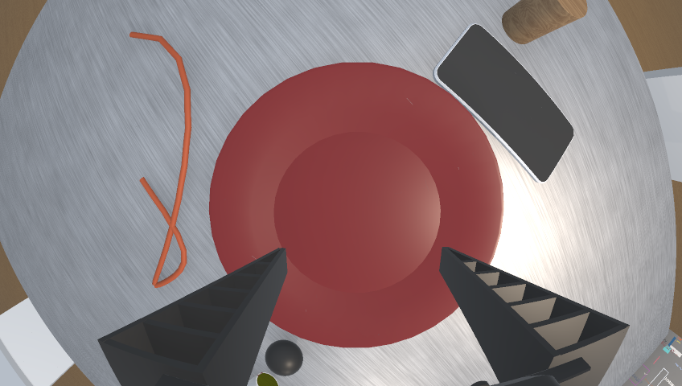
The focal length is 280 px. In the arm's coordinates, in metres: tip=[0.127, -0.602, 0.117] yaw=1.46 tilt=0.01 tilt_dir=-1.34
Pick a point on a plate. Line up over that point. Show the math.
Plate: at (357, 199)
Spot straight below the gripper: (359, 215)
Offset right in the image ≈ -0.002 m
Offset up in the image ≈ 0.014 m
Image right, in the arm's axes = (cos(yaw), sin(yaw)) = (cos(1.46), sin(1.46)) = (0.111, 0.994)
Image up, in the arm's axes = (-sin(yaw), cos(yaw)) = (-0.994, 0.111)
Move = offset right * image right + offset up * image up = -0.002 * (0.111, 0.994) + 0.014 * (-0.994, 0.111) = (-0.014, 0.000) m
Goal = tip + move = (0.127, -0.602) + (-0.014, 0.000) = (0.113, -0.602) m
Length of the move = sqrt((-0.014)^2 + 0.000^2) = 0.014 m
Already lined up (within 0.02 m)? 0.014 < 0.02, so yes
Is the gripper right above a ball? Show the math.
Ball: at (284, 358)
Spot straight below the gripper: (359, 215)
Offset right in the image ≈ -0.069 m
Offset up in the image ≈ -0.137 m
Image right, in the arm's axes = (cos(yaw), sin(yaw)) = (cos(1.46), sin(1.46)) = (0.111, 0.994)
Image up, in the arm's axes = (-sin(yaw), cos(yaw)) = (-0.994, 0.111)
Move = offset right * image right + offset up * image up = -0.069 * (0.111, 0.994) + (-0.137) * (-0.994, 0.111) = (0.129, -0.084) m
Goal = tip + move = (0.127, -0.602) + (0.129, -0.084) = (0.256, -0.686) m
Length of the move = sqrt(0.129^2 + (-0.084)^2) = 0.154 m
Lined up (within 0.02 m)? 0.154 >= 0.02, so no
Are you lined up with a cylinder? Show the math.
Cylinder: at (540, 18)
Spot straight below the gripper: (359, 215)
Offset right in the image ≈ 0.143 m
Offset up in the image ≈ 0.170 m
Image right, in the arm's axes = (cos(yaw), sin(yaw)) = (cos(1.46), sin(1.46)) = (0.111, 0.994)
Image up, in the arm's axes = (-sin(yaw), cos(yaw)) = (-0.994, 0.111)
Move = offset right * image right + offset up * image up = 0.143 * (0.111, 0.994) + 0.170 * (-0.994, 0.111) = (-0.153, 0.161) m
Goal = tip + move = (0.127, -0.602) + (-0.153, 0.161) = (-0.026, -0.441) m
Length of the move = sqrt((-0.153)^2 + 0.161^2) = 0.222 m
Lined up (within 0.02 m)? 0.222 >= 0.02, so no
